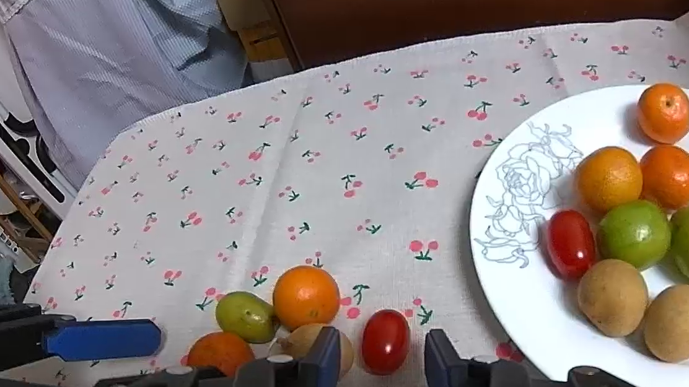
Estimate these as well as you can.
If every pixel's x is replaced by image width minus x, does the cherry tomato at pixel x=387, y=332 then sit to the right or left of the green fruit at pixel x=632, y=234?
right
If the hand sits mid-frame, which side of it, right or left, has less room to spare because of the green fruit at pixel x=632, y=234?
right
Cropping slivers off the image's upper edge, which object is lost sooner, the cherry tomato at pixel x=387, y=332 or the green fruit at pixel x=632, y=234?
the green fruit
